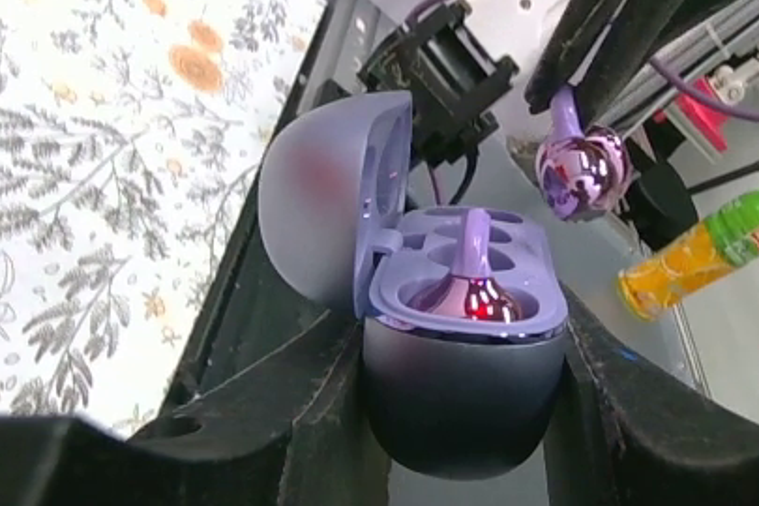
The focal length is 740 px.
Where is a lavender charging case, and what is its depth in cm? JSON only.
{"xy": [460, 392], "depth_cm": 9.0}
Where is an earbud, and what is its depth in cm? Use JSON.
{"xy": [585, 171], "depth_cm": 11.7}
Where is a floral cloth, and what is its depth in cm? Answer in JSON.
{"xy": [98, 40], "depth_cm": 42.8}
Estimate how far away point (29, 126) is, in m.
0.35
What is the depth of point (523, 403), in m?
0.09
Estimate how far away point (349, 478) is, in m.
0.10
